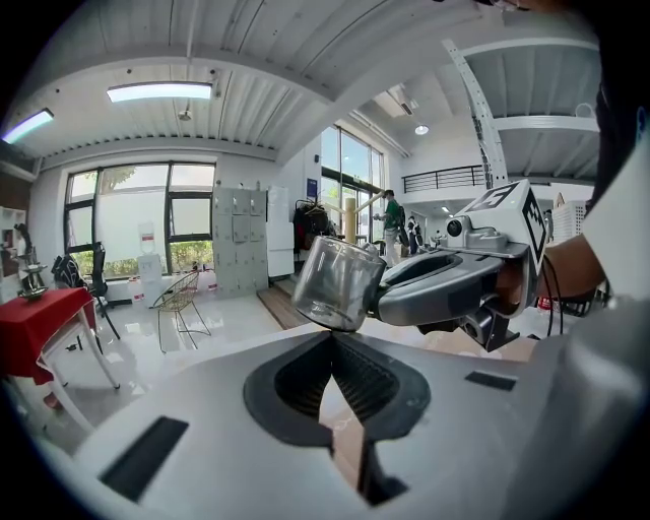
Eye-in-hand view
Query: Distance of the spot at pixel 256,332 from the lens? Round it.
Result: Close to 150 cm.
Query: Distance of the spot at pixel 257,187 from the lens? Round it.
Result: Close to 249 cm.
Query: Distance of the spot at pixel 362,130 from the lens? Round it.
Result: Close to 453 cm.
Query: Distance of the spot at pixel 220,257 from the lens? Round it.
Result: Close to 220 cm.
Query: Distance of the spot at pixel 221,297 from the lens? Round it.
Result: Close to 223 cm.
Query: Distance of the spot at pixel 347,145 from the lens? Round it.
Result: Close to 468 cm.
